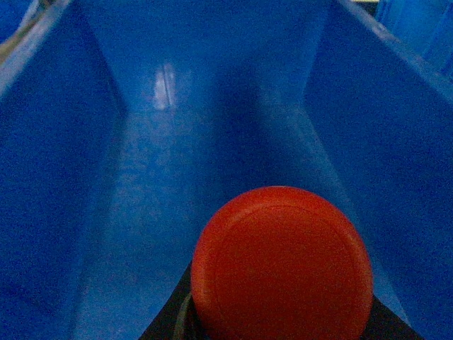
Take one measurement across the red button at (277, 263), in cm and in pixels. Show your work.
True span: about 4.1 cm
Edge pixels: (192, 263), (369, 263)
Apparent span = 369 - 192 = 177 px
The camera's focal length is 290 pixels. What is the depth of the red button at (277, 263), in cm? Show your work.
Distance = focal length * true span / apparent span = 290 * 4.1 / 177 = 6.7 cm
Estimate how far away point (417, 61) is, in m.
0.250
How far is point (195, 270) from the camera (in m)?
0.066
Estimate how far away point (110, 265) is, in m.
0.298
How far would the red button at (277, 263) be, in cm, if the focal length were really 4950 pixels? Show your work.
Distance = focal length * true span / apparent span = 4950 * 4.1 / 177 = 114.7 cm
